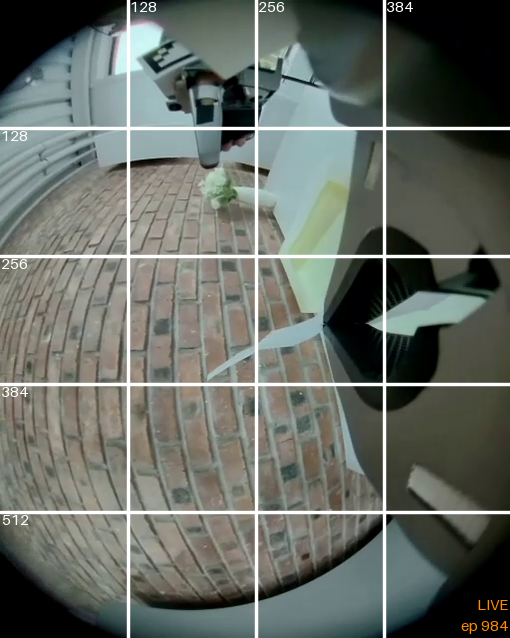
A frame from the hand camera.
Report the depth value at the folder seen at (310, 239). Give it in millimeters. 375
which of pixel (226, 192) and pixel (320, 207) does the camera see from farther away pixel (226, 192)
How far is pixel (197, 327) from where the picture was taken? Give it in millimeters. 329
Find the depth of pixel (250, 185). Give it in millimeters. 779
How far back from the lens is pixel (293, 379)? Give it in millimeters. 339
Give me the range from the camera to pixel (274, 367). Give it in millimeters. 340
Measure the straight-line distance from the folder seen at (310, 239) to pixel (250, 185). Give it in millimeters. 781
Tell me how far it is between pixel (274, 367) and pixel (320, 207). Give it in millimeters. 414
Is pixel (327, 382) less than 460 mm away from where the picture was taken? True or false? True
